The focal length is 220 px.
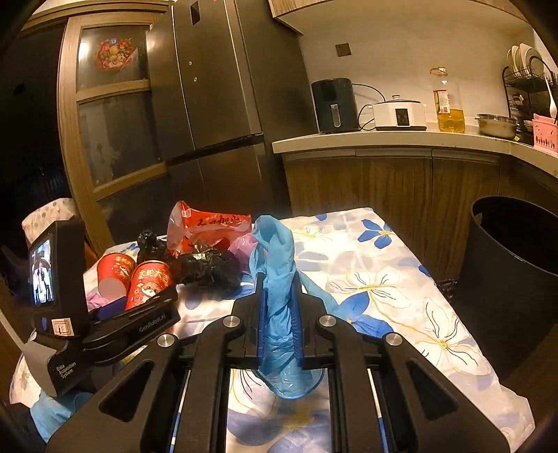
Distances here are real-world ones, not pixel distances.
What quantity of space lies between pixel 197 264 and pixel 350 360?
0.22 m

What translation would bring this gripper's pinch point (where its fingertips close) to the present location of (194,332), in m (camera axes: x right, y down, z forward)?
(-0.093, 0.079, 0.077)

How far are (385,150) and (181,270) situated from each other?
2.411 ft

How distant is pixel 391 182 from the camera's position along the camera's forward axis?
0.70m

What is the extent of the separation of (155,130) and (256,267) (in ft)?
4.72

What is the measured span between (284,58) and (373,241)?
1103 mm

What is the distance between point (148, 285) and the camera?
0.21m

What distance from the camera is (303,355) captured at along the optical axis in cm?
6.3

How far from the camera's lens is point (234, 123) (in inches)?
30.88

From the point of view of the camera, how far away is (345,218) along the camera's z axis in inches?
17.66

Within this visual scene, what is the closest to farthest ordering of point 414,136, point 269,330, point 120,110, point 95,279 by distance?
point 269,330 < point 95,279 < point 414,136 < point 120,110

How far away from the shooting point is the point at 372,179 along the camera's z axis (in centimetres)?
74.0

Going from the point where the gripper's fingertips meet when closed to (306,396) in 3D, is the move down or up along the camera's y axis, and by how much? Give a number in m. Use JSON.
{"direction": "down", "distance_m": 0.094}

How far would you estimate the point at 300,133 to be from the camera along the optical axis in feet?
3.52

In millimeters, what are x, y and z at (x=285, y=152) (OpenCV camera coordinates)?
(31, -317, 863)

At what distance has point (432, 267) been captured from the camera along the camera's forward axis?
29.20 inches

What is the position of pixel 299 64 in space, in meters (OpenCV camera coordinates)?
(0.130, -0.992, 1.027)

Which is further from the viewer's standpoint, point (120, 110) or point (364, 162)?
point (120, 110)

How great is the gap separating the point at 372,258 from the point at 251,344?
0.896 feet

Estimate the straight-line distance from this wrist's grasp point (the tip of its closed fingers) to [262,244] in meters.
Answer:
0.03

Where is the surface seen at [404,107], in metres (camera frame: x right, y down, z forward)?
(0.556, -0.532, 0.719)

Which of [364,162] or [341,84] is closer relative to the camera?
[364,162]

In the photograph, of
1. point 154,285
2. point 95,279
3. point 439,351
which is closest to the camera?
point 439,351

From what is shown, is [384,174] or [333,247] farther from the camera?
[384,174]

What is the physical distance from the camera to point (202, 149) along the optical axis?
0.94 m

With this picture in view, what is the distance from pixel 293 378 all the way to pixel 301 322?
0.04 meters

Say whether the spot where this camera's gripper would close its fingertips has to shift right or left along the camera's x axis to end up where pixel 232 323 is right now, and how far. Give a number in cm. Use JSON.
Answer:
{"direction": "left", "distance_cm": 1.8}
